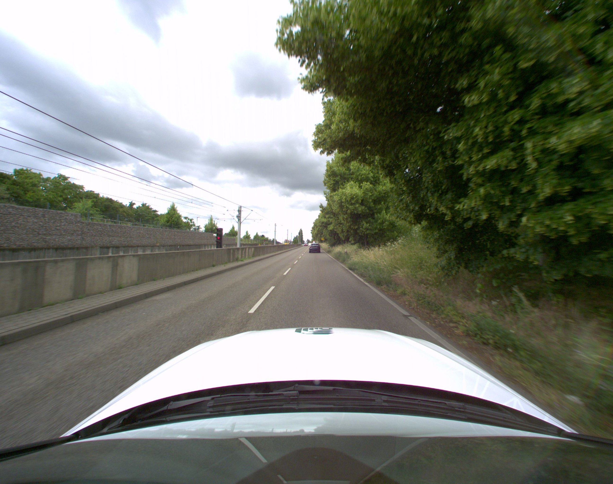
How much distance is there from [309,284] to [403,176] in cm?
477

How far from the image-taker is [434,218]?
6507 mm

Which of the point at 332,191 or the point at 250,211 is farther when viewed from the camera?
the point at 250,211

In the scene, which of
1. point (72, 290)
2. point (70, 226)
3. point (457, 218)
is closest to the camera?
point (457, 218)

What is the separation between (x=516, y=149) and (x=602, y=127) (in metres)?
0.85

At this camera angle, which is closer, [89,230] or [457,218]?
[457,218]

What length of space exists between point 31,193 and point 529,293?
53450mm

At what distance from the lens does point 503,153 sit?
119 inches

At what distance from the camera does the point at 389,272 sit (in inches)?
335

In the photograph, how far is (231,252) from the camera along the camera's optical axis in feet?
54.2

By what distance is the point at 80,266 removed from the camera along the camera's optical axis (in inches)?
225

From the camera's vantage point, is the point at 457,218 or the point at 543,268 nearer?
the point at 543,268

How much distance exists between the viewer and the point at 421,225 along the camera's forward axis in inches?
269

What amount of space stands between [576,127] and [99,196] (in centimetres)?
6804

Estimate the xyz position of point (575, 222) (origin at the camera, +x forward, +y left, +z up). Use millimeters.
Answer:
(2669, -3086, 215)

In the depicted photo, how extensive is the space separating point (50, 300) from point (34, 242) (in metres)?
12.1

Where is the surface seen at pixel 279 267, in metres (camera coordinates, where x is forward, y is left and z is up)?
(14.46, 1.99, -1.68)

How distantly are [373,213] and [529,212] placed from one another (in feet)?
53.4

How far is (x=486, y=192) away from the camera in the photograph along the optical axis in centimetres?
346

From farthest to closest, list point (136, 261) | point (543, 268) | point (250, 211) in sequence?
point (250, 211) → point (136, 261) → point (543, 268)

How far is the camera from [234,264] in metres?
15.0

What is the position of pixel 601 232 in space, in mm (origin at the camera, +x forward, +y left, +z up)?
(2425, -3068, 87)

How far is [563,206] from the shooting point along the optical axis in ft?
8.73
